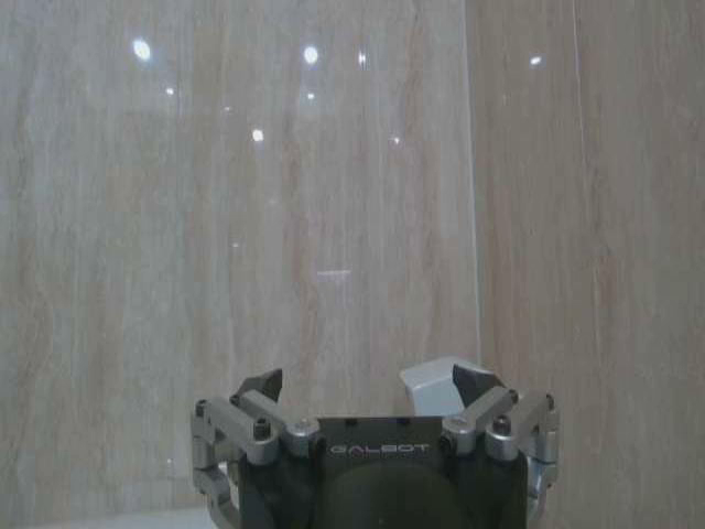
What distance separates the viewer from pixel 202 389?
0.378 metres

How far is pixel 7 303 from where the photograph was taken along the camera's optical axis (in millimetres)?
373

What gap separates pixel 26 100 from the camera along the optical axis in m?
0.409

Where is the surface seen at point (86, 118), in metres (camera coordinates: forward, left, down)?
(0.412, 0.315, -0.135)

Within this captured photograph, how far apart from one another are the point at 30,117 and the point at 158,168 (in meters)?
0.150

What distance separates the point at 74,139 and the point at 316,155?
0.277 metres

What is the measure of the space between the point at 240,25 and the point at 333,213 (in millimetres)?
219

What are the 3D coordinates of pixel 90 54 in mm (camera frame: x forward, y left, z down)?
(425, 320, -197)

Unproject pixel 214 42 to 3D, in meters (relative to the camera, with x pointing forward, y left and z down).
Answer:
(0.443, 0.179, -0.216)

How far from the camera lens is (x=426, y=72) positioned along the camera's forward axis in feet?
1.522

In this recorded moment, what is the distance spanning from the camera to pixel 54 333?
372mm

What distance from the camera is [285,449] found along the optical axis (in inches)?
4.79

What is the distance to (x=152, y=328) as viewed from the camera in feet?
1.254

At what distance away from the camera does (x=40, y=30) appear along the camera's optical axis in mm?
423

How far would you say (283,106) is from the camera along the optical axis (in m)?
0.438

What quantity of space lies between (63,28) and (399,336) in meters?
0.486

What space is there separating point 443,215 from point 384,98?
0.134 metres

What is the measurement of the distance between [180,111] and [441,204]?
1.061ft
